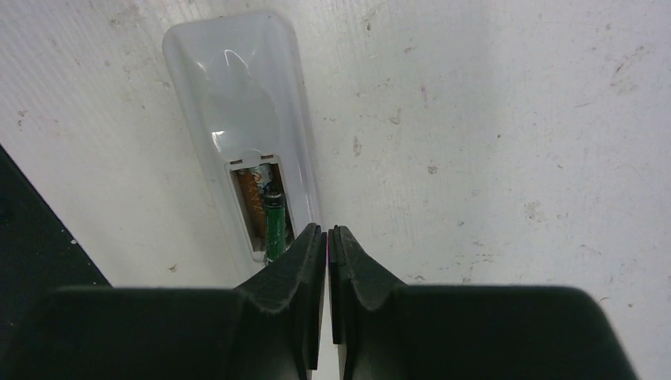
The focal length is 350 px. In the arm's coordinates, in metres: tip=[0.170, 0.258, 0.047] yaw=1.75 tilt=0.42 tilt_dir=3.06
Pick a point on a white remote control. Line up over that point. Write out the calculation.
White remote control: at (237, 103)
Spot straight below the gripper: (319, 196)
Gap right in the picture ≈ -0.033 m
Gap up in the picture ≈ 0.053 m
Picture right, in the arm's axes = (cos(yaw), sin(yaw)) = (cos(1.75), sin(1.75)) = (-0.178, 0.984)
Picture up, in the arm's axes = (-sin(yaw), cos(yaw)) = (-0.984, -0.178)
Move = gap right × picture right + gap up × picture up = -0.033 × (-0.178, 0.984) + 0.053 × (-0.984, -0.178) = (-0.046, -0.042) m
Goal = tip + move = (0.170, 0.258) + (-0.046, -0.042) = (0.124, 0.216) m
Length of the move = √((-0.046)² + (-0.042)²) = 0.062 m
Lined up before the move (within 0.02 m)? 0.062 ≥ 0.02, so no
